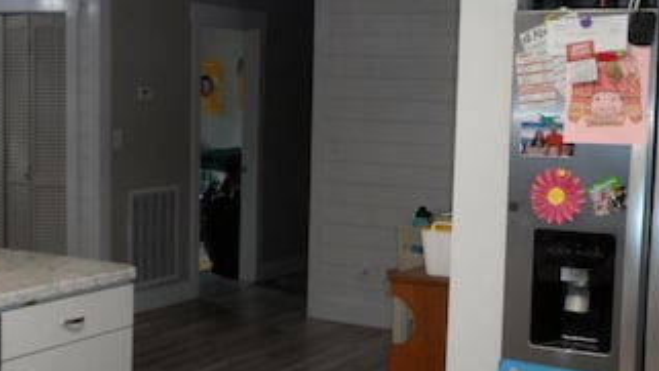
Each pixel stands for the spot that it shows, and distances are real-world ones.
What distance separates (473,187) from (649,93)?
1.94ft

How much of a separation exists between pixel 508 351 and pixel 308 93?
20.4ft

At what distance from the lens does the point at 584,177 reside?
2749 millimetres

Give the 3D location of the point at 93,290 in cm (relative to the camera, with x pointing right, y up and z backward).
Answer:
(-77, -34, -350)

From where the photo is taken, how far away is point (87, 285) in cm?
346

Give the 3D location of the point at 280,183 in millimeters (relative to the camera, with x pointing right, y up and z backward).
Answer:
(-392, 16, -8580)

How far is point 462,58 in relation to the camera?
120 inches

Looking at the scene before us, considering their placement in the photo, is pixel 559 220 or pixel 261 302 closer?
pixel 559 220

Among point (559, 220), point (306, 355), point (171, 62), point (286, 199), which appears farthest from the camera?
point (286, 199)

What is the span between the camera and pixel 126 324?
144 inches

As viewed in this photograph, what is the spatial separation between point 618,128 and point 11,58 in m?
5.17

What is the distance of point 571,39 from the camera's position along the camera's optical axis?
276 cm

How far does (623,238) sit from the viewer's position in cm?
270

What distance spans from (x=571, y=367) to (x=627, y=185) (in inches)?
20.1

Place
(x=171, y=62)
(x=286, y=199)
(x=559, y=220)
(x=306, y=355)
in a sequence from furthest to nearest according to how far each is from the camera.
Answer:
(x=286, y=199) > (x=171, y=62) > (x=306, y=355) > (x=559, y=220)

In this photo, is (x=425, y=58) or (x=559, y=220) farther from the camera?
(x=425, y=58)

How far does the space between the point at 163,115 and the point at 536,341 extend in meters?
4.83

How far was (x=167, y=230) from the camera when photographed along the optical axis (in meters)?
7.38

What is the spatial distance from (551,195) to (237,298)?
202 inches

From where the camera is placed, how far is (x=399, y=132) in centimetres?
667

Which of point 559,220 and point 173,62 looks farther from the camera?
point 173,62

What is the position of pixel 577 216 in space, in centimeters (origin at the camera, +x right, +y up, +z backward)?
(65, -8, -276)

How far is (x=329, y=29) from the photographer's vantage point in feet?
22.5
